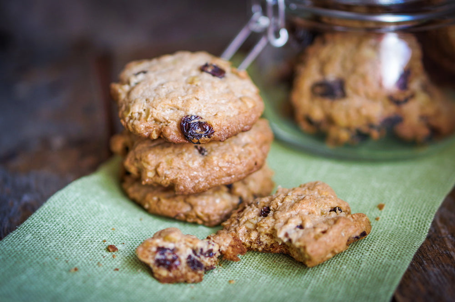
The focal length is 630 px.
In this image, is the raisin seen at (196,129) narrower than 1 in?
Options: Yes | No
Yes
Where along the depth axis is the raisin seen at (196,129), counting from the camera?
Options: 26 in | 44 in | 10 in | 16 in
10 in
